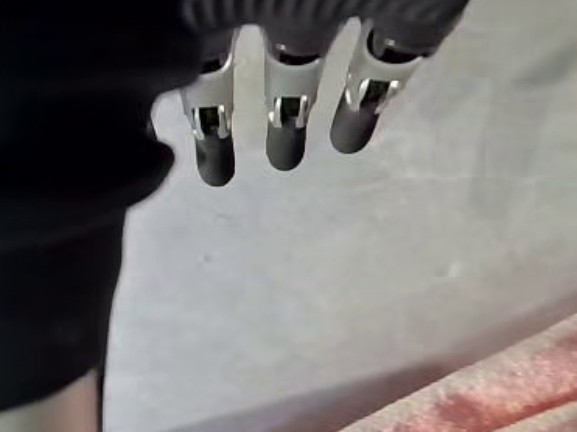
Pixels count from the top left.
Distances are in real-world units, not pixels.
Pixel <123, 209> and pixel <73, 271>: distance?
About 10 millimetres
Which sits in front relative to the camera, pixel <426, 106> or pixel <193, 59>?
Pixel <193, 59>
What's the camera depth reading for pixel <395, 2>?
About 79 millimetres
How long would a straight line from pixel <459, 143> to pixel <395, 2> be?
About 199 millimetres
